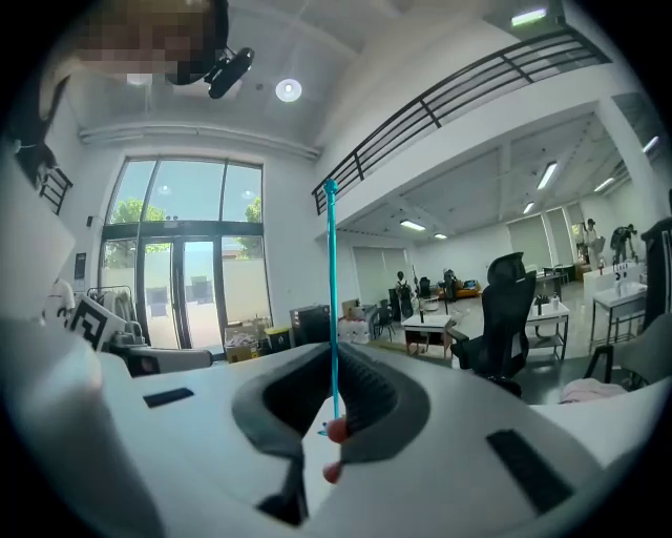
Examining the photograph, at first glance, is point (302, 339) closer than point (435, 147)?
No

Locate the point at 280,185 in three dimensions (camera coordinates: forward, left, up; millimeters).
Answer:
(3366, 1294, 1889)

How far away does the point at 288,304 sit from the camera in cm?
309.4

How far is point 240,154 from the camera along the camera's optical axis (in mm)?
2881

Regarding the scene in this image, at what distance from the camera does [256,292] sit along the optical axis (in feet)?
9.751

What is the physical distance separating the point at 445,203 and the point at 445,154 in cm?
195.4

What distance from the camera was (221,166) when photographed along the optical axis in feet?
9.290

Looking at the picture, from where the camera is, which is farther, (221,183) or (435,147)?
(221,183)

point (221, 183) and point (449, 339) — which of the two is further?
point (221, 183)

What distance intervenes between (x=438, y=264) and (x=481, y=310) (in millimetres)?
2659

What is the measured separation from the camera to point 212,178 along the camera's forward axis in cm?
271.6

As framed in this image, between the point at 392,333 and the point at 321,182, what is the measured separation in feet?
12.917

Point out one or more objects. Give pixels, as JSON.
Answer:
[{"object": "stick", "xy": [335, 304]}]

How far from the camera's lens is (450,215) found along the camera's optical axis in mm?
3687

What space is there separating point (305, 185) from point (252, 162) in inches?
56.77

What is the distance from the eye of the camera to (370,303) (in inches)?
174.36

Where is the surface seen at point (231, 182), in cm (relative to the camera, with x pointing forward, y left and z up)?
(296.2, 236.9, 190.0)

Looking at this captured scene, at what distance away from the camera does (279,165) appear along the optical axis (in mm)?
3419
